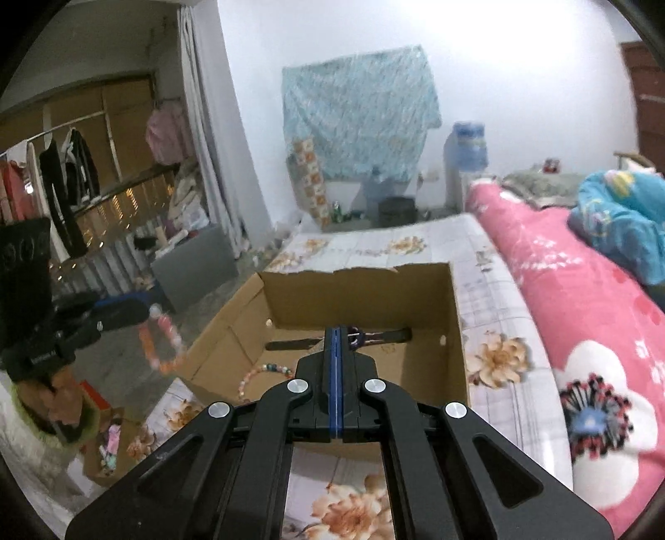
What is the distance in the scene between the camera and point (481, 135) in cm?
142.8

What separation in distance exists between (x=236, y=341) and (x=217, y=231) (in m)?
1.410

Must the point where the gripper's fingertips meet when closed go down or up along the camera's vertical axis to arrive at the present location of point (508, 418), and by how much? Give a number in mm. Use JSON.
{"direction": "down", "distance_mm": 123}

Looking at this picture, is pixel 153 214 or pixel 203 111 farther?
pixel 153 214

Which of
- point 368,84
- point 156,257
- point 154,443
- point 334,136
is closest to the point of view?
point 154,443

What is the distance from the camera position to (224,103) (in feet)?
4.574

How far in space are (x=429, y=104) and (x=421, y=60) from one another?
0.378m

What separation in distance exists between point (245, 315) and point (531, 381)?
1.365ft

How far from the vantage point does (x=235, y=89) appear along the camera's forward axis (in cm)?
134.6

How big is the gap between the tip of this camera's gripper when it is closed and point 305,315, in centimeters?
28.2

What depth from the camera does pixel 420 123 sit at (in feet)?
5.474

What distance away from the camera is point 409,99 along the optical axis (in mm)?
1581

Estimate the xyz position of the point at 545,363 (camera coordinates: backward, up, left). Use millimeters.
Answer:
(-234, -117, -266)

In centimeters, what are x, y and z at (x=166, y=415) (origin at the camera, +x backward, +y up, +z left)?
(-29.4, -23.2, 28.3)

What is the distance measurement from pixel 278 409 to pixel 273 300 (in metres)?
0.356

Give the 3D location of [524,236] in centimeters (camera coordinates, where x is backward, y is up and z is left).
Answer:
(-45.5, 7.9, -40.8)

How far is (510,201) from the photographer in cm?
61.7

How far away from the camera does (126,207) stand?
1.776 metres

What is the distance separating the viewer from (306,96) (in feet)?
5.744

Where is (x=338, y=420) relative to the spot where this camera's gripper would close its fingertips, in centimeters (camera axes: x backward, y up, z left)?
(6.2, -0.7, 0.2)

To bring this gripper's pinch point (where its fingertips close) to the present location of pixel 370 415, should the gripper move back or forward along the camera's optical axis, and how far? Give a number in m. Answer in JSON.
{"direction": "back", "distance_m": 0.060}

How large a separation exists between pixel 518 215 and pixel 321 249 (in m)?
0.559

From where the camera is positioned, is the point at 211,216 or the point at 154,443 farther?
the point at 211,216

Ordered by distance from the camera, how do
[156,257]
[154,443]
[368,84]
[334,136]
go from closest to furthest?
[154,443], [156,257], [368,84], [334,136]

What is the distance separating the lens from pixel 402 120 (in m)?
1.698

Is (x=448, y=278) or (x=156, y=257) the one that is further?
(x=156, y=257)

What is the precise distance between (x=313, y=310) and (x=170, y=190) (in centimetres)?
268.7
